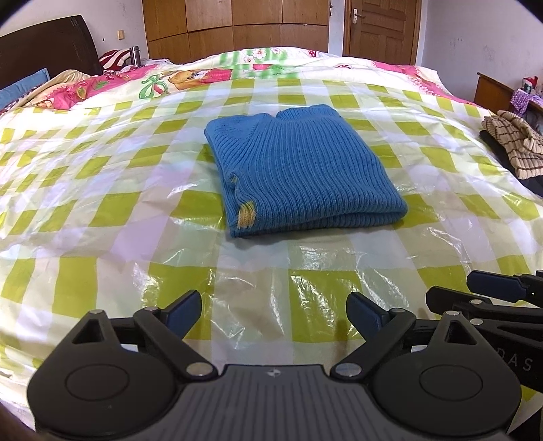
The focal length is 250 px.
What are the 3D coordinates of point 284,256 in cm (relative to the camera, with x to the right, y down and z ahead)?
(0.9, 1.7, 20.0)

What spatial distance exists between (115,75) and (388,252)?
138.4 centimetres

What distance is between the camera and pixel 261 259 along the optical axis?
198 mm

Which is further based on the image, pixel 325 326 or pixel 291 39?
pixel 291 39

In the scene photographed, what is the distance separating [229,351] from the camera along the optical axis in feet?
0.492

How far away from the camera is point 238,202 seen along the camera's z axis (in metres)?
0.210

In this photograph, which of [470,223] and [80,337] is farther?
[470,223]

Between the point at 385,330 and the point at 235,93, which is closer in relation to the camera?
the point at 385,330

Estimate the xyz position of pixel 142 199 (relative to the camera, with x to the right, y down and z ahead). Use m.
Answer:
(-0.147, -0.040, 0.255)

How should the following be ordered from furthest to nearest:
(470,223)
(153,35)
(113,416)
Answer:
(153,35) → (470,223) → (113,416)

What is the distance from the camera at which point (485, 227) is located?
216 millimetres

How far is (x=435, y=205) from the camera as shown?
0.808 feet

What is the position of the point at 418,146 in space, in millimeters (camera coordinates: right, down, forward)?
(236, -145, 344)

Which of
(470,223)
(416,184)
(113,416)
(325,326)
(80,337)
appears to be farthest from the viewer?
(416,184)

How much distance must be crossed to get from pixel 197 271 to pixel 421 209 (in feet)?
0.773

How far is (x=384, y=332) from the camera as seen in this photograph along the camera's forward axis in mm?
76

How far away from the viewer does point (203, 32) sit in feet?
5.473

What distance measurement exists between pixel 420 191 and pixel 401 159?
0.073m

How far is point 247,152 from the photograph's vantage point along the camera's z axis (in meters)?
0.253

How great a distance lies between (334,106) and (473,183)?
1.017 feet

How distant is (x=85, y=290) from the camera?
174 millimetres

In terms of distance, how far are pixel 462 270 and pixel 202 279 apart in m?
0.227

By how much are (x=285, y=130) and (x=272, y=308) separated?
217 mm
